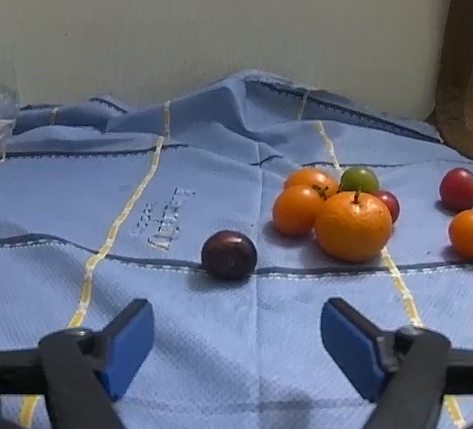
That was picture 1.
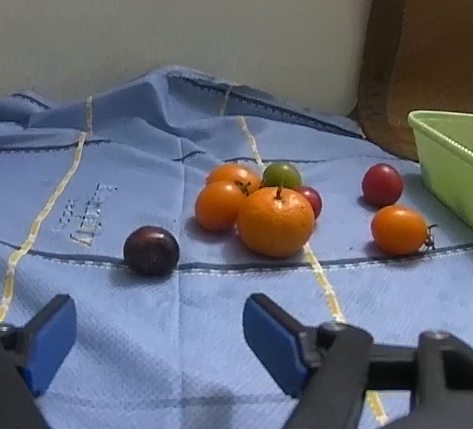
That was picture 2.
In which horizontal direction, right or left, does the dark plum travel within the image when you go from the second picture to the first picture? right
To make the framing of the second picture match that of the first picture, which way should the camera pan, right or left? left
